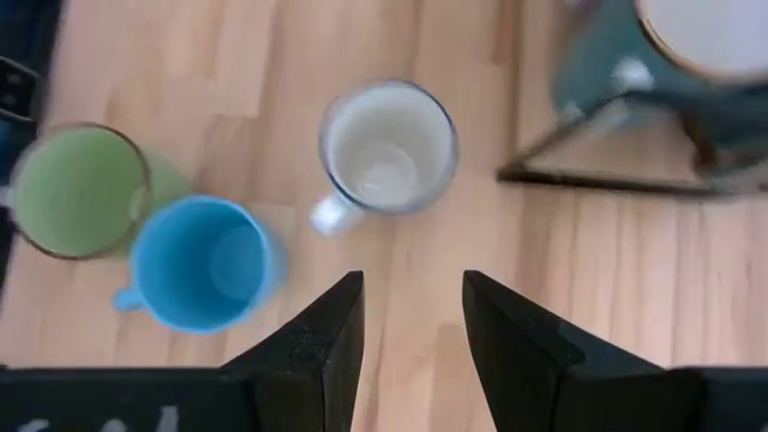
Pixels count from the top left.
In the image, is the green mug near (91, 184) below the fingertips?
No.
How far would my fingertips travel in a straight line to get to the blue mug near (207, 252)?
I estimate 274 millimetres.
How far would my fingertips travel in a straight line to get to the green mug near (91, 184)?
I estimate 288 millimetres.
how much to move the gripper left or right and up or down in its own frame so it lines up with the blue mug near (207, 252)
It's 160 millimetres to the left and 87 millimetres down in the gripper's frame.
